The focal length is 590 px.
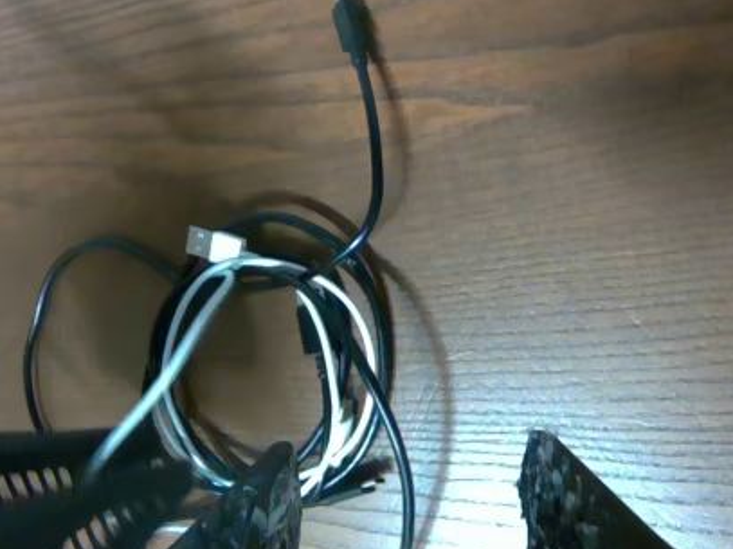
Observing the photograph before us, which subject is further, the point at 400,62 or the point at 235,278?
the point at 235,278

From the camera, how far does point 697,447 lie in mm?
196

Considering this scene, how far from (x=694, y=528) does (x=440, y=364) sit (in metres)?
0.108

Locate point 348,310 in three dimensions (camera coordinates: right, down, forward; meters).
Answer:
(-0.007, 0.015, 0.248)

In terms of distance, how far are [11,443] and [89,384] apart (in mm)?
111

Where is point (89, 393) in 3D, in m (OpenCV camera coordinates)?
(-0.149, 0.064, 0.320)

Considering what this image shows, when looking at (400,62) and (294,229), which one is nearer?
(400,62)

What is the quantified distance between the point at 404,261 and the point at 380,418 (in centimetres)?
6.6

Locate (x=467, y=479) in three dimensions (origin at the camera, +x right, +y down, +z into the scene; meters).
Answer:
(0.041, 0.083, 0.232)

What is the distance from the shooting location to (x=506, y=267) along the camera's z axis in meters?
0.223

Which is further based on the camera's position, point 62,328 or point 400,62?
point 62,328

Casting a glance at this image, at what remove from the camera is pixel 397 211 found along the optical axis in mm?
242

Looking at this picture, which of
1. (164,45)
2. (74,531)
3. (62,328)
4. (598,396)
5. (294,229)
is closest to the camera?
(74,531)

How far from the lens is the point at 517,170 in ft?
0.722

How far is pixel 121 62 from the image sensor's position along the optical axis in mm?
302

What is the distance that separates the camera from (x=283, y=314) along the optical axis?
0.266 meters

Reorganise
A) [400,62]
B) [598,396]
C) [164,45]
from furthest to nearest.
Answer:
1. [164,45]
2. [400,62]
3. [598,396]

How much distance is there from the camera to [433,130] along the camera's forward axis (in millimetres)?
234

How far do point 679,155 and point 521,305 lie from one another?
0.076 metres

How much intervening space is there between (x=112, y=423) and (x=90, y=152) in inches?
5.64

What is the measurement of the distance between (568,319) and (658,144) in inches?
2.72

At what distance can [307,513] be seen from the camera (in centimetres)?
26.5

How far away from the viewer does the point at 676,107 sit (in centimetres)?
19.7
